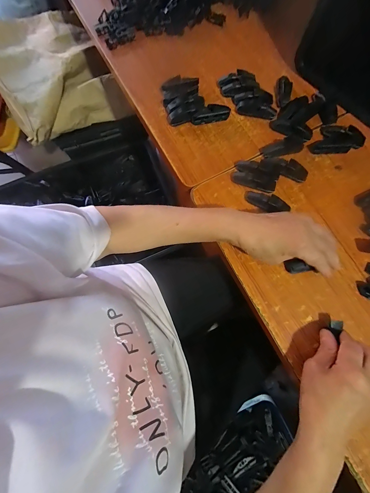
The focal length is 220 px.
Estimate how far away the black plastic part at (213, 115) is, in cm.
41.7
